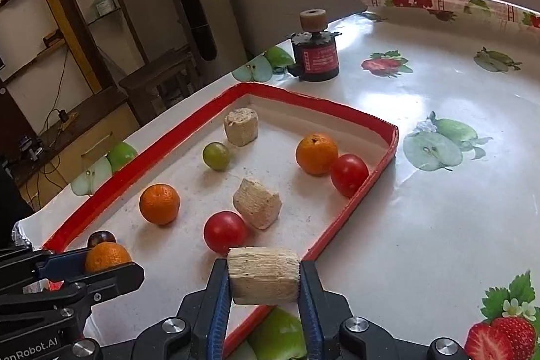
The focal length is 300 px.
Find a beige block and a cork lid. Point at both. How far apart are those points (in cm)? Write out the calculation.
Beige block: pixel (264, 276), depth ~ 10.7 cm
Cork lid: pixel (313, 20), depth ~ 31.6 cm
Difference across the image ~ 23.9 cm
Depth difference = 31.6 - 10.7 = 20.9 cm
Total distance = sqrt(difference across the image**2 + depth difference**2) = sqrt(23.9**2 + 20.9**2) = 31.7 cm
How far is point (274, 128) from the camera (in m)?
0.315
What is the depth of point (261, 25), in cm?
185.3
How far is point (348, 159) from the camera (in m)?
0.224
